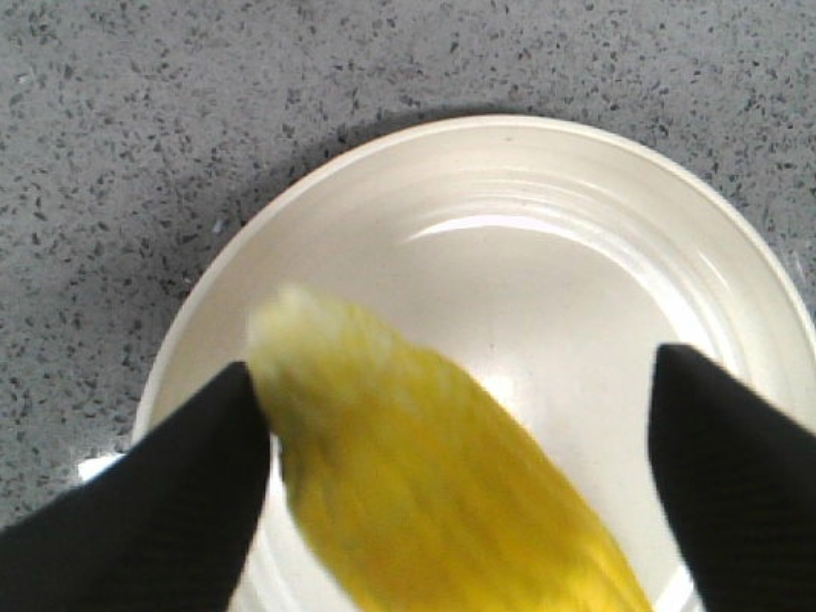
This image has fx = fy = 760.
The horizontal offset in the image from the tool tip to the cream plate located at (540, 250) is 2.7 cm right.
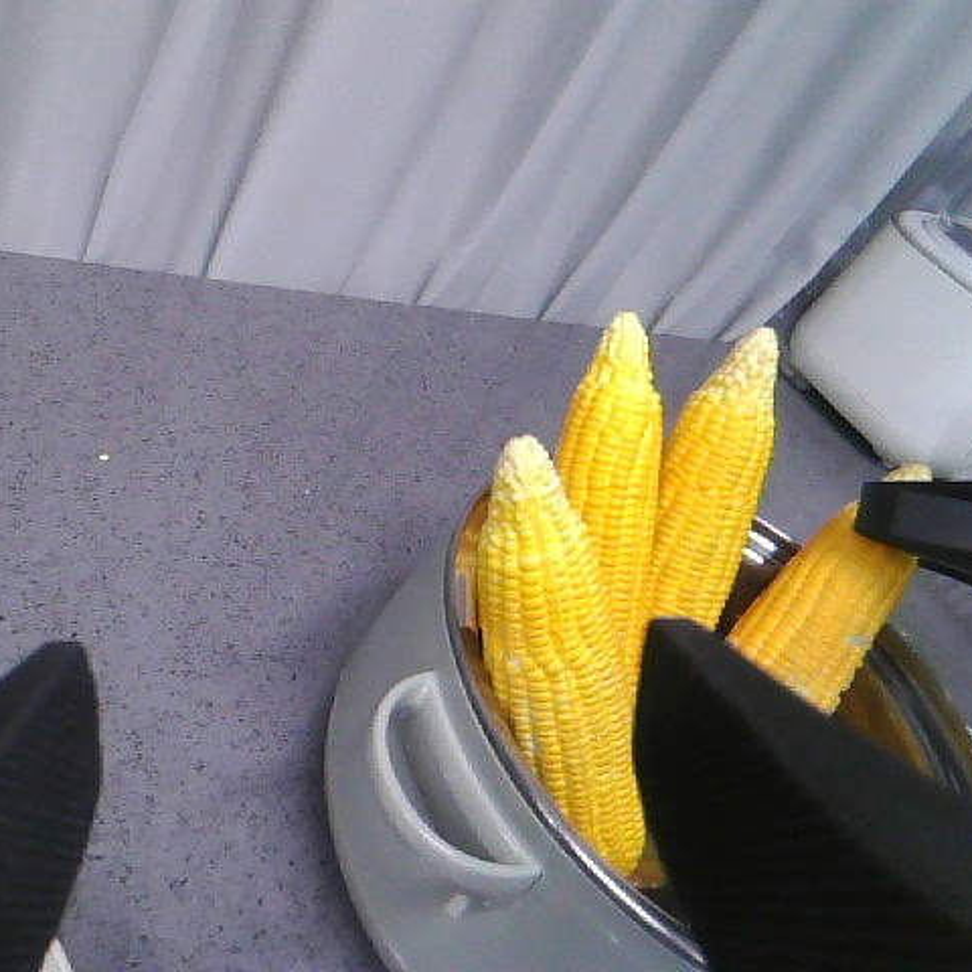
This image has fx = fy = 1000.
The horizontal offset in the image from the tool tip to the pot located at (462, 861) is 3.1 cm right.
